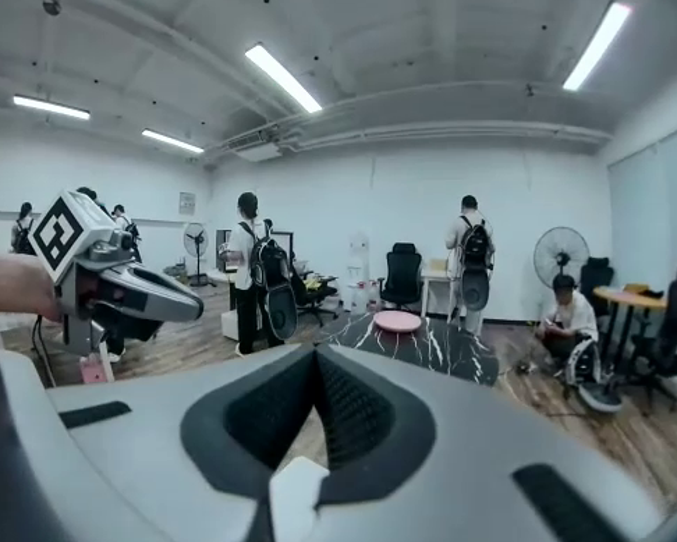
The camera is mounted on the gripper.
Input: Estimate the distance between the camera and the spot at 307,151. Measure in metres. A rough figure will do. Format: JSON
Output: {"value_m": 3.6}
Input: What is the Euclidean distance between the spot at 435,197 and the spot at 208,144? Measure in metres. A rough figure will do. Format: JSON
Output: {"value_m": 4.8}
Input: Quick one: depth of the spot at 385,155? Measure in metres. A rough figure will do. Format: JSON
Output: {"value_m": 3.1}
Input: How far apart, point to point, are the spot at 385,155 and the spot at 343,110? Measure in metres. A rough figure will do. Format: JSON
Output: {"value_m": 1.0}
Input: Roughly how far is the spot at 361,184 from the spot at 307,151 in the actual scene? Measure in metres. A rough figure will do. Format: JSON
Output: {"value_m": 1.3}
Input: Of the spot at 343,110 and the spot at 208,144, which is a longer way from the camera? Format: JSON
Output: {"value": "spot at 208,144"}
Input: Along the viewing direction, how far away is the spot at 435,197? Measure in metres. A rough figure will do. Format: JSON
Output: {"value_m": 2.9}
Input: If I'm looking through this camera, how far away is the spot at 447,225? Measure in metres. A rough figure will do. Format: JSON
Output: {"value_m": 2.9}
